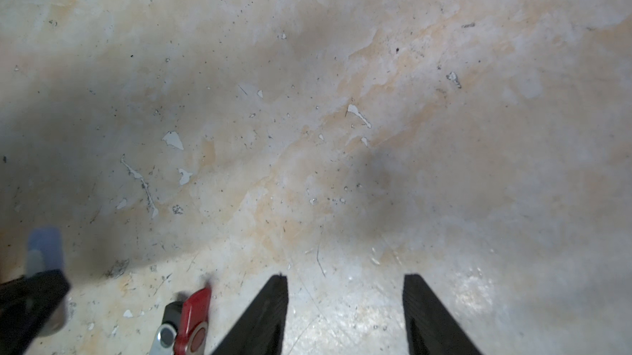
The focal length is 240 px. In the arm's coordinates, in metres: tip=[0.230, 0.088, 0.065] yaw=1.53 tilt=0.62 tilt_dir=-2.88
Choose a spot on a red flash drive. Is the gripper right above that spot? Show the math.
Red flash drive: pixel (189, 346)
Spot straight below the gripper: (353, 250)
Gap right in the image ≈ -0.103 m
Gap up in the image ≈ -0.056 m
Image right, in the arm's axes = (cos(yaw), sin(yaw)) = (cos(1.53), sin(1.53)) = (0.041, 0.999)
Image up, in the arm's axes = (-sin(yaw), cos(yaw)) = (-0.999, 0.041)
Move = gap right × image right + gap up × image up = -0.103 × (0.041, 0.999) + (-0.056) × (-0.999, 0.041) = (0.052, -0.105) m
Goal = tip + move = (0.230, 0.088) + (0.052, -0.105) = (0.282, -0.017) m
Distance to move = √(0.052² + (-0.105)²) = 0.117 m
Lined up (within 0.02 m)? 0.117 ≥ 0.02, so no
